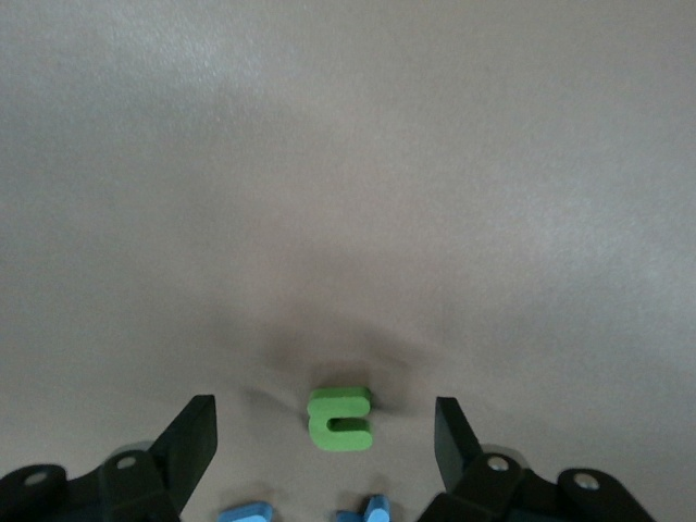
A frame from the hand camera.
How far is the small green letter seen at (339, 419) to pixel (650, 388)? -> 12.2 cm.
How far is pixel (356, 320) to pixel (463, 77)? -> 9.4 cm.
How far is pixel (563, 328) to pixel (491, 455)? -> 6.9 cm.
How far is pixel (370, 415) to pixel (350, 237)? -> 7.2 cm.
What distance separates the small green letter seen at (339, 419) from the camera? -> 16.8 cm.
